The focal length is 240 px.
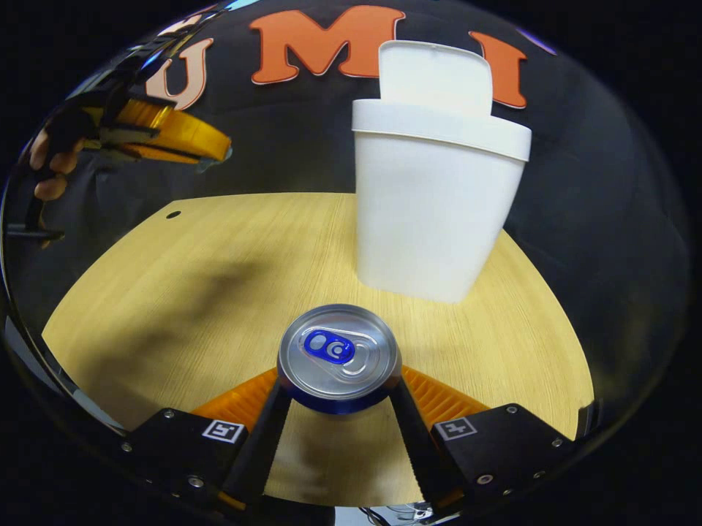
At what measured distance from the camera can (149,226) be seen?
20.80 inches

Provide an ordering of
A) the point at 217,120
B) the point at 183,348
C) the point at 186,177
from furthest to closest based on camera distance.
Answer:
the point at 186,177 → the point at 217,120 → the point at 183,348

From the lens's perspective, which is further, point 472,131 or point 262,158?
point 262,158

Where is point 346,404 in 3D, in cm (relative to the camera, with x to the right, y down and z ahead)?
(-0.1, 7.1, 8.7)

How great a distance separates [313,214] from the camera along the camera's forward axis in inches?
20.98

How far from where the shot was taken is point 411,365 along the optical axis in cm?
23.3

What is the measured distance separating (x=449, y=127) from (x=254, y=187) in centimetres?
62.1

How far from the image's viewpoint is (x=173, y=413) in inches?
2.19

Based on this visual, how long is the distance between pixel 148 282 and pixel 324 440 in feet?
1.434

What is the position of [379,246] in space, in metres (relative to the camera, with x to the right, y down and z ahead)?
(0.035, -0.023, 0.290)

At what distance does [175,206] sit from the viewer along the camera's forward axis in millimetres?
634

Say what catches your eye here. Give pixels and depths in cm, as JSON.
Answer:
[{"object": "pop can", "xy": [338, 357], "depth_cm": 9.8}]

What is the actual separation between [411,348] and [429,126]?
0.268m

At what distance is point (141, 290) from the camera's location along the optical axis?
0.312m

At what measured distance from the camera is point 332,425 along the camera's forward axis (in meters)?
0.170

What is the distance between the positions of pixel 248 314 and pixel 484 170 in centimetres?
34.1

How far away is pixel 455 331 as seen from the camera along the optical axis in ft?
0.887

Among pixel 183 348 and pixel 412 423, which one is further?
pixel 183 348
